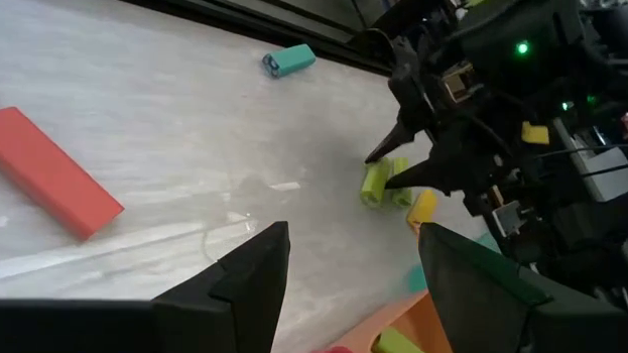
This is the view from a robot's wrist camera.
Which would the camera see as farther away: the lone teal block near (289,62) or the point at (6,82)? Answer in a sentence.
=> Of the lone teal block near (289,62) and the point at (6,82), the one sitting further away is the lone teal block near (289,62).
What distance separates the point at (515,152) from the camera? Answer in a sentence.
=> In this image, the depth of the point at (515,152) is roughly 29.4 centimeters.
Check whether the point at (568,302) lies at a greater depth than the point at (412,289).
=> No
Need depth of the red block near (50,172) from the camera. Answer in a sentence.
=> The red block near (50,172) lies at roughly 17.1 centimeters from the camera.
